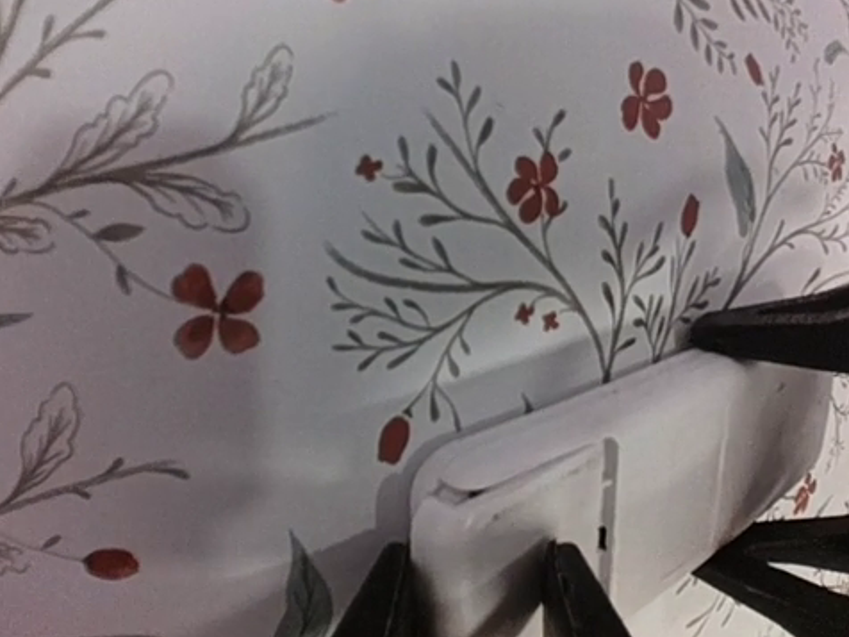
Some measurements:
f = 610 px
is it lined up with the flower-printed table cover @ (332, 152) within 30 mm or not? Nope
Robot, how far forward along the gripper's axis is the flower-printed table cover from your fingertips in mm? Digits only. 22
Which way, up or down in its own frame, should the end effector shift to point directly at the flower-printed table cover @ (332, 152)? up
